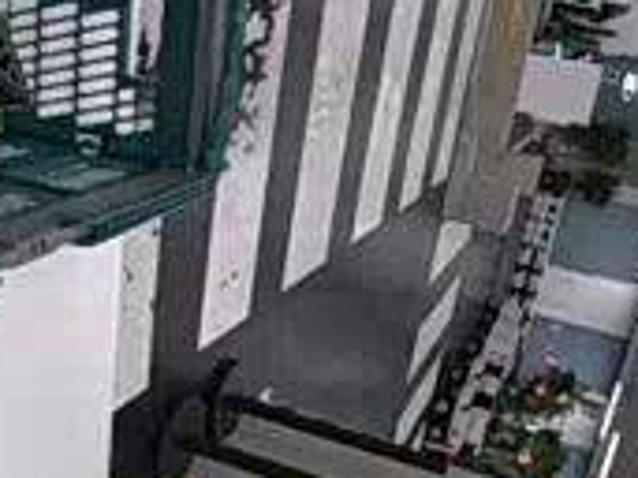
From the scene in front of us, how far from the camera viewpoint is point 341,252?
417.3 cm

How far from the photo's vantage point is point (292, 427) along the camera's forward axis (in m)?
3.009

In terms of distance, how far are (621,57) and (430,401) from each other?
27.452ft

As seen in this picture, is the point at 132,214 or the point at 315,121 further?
the point at 315,121

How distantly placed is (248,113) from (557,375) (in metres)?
9.225

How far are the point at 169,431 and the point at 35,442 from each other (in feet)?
6.804

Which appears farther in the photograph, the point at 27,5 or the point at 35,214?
the point at 27,5

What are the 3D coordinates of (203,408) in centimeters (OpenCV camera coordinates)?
(-40.6, 59.8, 279.4)

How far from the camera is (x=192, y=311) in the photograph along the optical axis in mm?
2639

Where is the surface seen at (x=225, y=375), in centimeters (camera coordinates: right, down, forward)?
(-35.1, 51.5, 300.7)

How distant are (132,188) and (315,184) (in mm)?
3111

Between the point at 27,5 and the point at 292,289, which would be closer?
the point at 27,5

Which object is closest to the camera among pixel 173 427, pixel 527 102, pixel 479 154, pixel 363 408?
pixel 173 427

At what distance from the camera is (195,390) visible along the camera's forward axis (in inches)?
111.41

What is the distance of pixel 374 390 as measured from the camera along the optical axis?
235.75 inches

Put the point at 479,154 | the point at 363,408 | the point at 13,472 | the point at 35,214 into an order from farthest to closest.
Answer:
the point at 479,154, the point at 363,408, the point at 13,472, the point at 35,214

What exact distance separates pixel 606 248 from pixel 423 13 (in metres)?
12.020

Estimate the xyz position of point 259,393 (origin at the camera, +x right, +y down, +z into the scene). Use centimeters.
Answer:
(-26.0, 67.8, 347.6)

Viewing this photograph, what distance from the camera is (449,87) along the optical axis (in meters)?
5.710

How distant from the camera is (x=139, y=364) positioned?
2376 millimetres

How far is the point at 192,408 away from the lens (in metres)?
2.719

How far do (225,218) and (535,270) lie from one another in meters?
13.267

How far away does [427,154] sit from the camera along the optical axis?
5.541m
